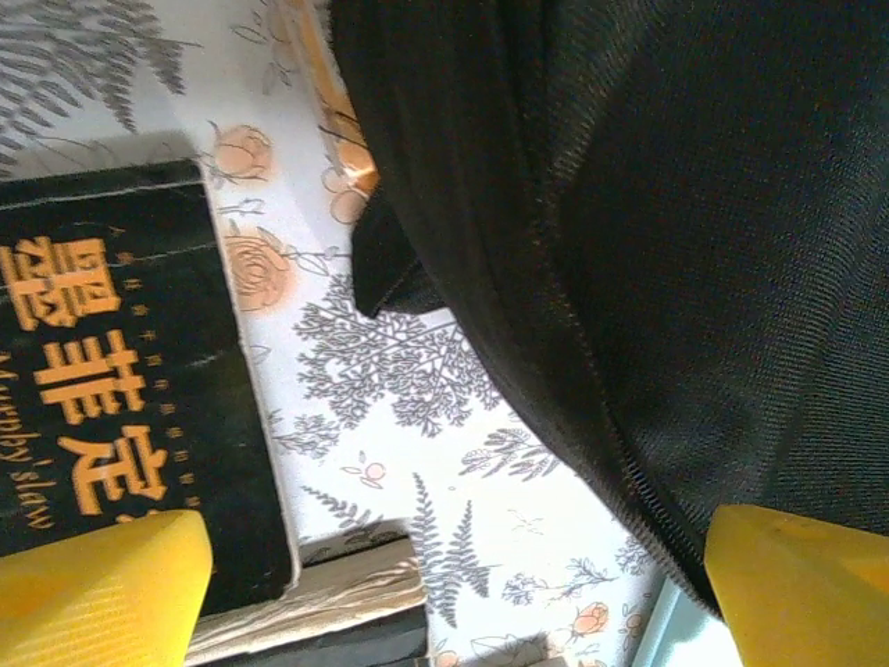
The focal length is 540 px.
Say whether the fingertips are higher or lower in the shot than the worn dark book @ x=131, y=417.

Lower

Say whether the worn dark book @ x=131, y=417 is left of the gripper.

Yes

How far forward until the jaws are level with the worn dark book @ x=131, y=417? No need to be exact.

73 millimeters

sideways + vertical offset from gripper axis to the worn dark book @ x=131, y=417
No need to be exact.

103 millimeters to the left; 27 millimeters down

